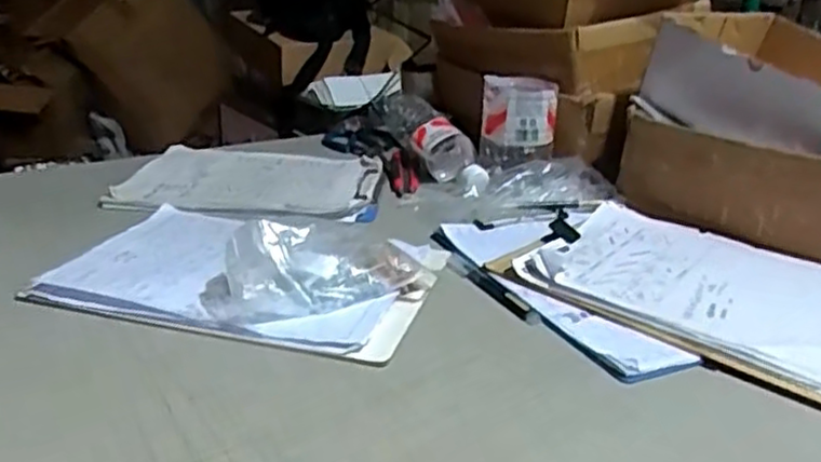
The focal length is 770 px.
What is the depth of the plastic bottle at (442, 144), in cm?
102.2
